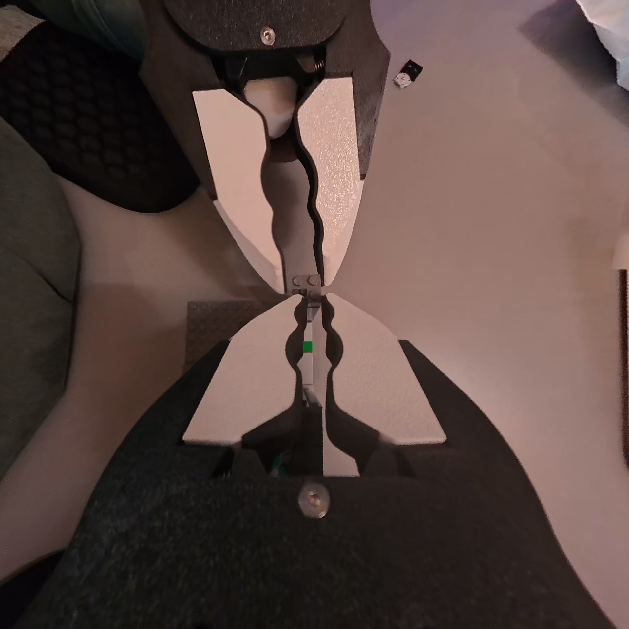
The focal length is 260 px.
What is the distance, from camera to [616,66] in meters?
0.277

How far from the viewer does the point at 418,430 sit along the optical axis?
66 mm

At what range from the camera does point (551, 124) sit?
0.855 ft

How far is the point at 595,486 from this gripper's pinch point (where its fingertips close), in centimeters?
27.5

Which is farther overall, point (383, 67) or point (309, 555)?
point (383, 67)

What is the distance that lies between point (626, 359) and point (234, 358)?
0.329m

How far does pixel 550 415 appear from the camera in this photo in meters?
0.217

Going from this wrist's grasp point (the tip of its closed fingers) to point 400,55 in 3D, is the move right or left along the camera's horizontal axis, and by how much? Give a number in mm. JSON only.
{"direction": "right", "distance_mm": 85}

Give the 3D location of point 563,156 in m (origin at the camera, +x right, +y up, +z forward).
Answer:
(0.242, 0.154, 0.256)

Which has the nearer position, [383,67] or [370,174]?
[383,67]

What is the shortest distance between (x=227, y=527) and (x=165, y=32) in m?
0.158

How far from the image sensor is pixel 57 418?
7.48 inches

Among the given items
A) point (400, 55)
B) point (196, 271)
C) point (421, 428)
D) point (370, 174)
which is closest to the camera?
point (421, 428)

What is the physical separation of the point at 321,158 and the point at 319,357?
13.8 centimetres

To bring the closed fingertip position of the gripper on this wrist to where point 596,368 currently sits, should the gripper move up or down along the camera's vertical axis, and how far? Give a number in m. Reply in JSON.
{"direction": "down", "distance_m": 0.055}

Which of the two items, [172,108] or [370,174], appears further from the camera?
[370,174]

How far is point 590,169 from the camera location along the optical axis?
25.6cm

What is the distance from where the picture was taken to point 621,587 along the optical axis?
0.656 feet

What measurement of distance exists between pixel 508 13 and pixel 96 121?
41.6 centimetres

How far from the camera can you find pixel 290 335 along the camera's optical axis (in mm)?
98

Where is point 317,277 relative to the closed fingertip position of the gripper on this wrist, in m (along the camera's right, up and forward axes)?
(0.001, 0.011, -0.003)

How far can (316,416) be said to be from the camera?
16.3 centimetres

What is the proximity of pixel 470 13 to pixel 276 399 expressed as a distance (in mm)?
428

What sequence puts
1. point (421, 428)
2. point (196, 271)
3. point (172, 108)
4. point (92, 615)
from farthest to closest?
point (196, 271) > point (172, 108) > point (421, 428) > point (92, 615)

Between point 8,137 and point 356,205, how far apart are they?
0.759 ft

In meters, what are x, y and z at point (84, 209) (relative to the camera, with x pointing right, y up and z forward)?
(-0.187, 0.086, 0.214)

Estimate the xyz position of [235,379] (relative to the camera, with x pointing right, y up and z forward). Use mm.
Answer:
(-24, -20, 79)
